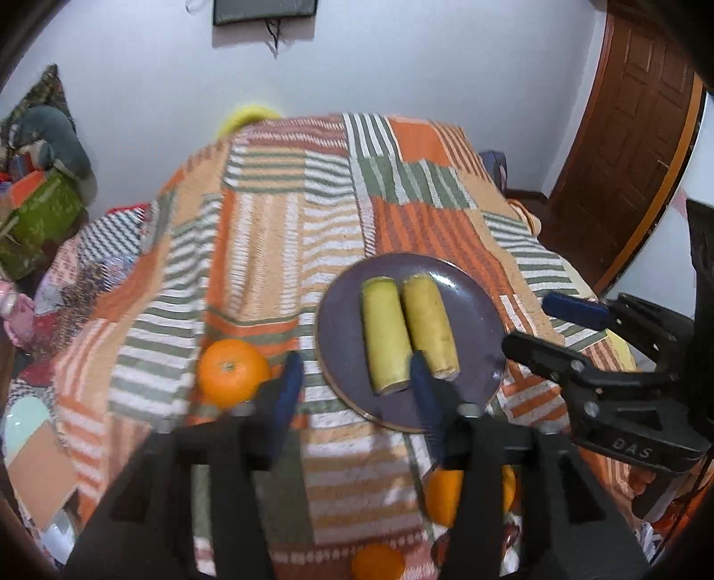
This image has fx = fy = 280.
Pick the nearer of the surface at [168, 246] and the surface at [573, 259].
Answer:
the surface at [168, 246]
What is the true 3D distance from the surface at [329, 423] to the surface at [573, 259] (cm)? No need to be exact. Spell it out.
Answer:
two hundred four centimetres
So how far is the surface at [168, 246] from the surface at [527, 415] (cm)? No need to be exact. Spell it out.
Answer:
forty-nine centimetres
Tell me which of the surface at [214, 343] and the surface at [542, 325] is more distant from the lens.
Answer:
the surface at [542, 325]
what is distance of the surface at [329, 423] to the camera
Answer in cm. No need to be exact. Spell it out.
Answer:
twenty-one centimetres
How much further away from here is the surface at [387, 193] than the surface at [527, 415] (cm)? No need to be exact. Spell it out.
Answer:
nineteen centimetres
